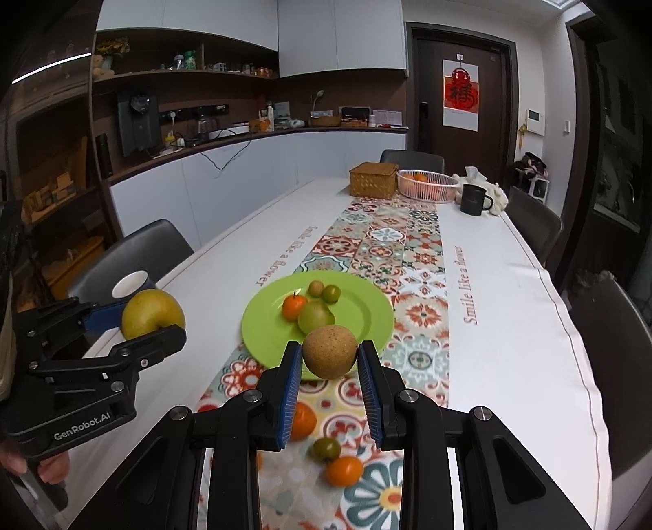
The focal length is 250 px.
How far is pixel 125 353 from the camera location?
9.2cm

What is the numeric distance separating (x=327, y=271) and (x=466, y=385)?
296 mm

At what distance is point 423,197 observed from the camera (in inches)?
33.04

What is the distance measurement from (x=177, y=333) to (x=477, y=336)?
1.255 feet

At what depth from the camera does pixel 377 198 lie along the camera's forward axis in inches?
34.35

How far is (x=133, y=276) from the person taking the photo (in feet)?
1.161

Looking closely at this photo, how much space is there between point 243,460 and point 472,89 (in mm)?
2598

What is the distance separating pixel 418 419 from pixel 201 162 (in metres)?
1.352

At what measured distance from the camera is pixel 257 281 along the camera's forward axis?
0.472m

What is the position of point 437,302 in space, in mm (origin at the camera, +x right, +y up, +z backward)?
(184, -37, -403)

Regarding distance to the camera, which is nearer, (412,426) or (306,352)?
(412,426)

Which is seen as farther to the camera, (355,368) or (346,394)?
(355,368)

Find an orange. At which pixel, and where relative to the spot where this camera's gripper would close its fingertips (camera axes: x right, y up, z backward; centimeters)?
[304, 420], offset (-2.6, -10.1, -9.1)

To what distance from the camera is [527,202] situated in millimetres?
666

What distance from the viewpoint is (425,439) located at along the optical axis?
5.3 cm

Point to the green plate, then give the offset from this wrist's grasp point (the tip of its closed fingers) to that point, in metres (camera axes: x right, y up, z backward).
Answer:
(261, 330), offset (-0.099, -0.035, -0.219)

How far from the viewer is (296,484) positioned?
18.6 cm

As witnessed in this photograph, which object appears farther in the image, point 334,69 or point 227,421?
point 334,69

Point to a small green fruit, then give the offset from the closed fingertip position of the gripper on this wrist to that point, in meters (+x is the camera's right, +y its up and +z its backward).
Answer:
[327, 449], offset (-0.003, -0.123, -0.071)

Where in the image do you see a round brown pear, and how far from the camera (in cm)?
(329,352), 11.6 cm

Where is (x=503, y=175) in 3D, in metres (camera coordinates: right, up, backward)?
(1.590, 0.961, -1.751)
